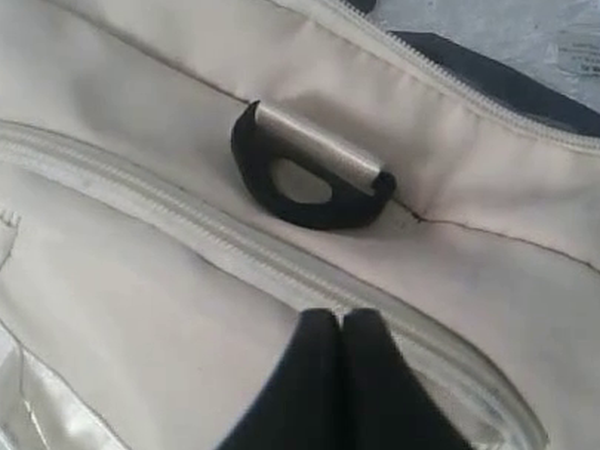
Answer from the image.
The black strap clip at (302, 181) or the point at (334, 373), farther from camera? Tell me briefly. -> The black strap clip at (302, 181) is the farther one.
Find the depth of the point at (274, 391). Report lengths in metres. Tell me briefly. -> Its depth is about 0.091 m.
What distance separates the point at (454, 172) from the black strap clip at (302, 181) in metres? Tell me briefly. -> Around 0.044 m.
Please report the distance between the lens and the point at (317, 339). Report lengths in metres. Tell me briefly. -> Close to 0.104 m.
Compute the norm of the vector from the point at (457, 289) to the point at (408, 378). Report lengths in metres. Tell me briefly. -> Approximately 0.093 m.
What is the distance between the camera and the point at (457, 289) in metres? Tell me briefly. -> Around 0.183 m.
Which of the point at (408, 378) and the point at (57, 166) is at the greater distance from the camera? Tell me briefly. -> The point at (57, 166) is further.
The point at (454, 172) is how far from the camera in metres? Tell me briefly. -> Its depth is about 0.209 m.
